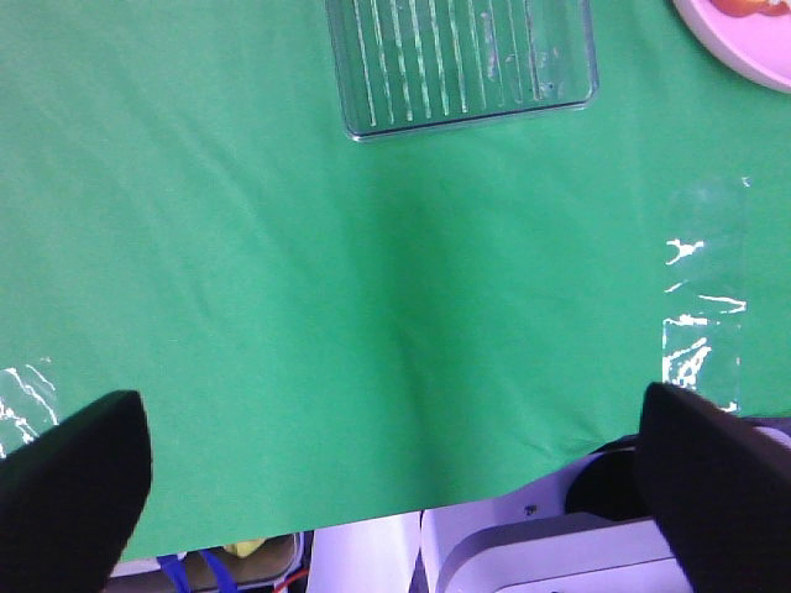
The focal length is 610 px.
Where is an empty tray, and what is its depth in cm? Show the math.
Location: (465, 63)
Edge pixels: (335, 70), (592, 36)
Span in the image = sqrt((592 - 335)^2 + (70 - 36)^2) = 259 px
Physical span ≈ 15.5 cm
Distance from the camera = focal length * physical span / span in the image = 610 * 15.5 / 259 = 36.5 cm
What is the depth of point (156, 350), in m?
0.366
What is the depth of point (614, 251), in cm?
37.6
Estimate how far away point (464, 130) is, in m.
0.368
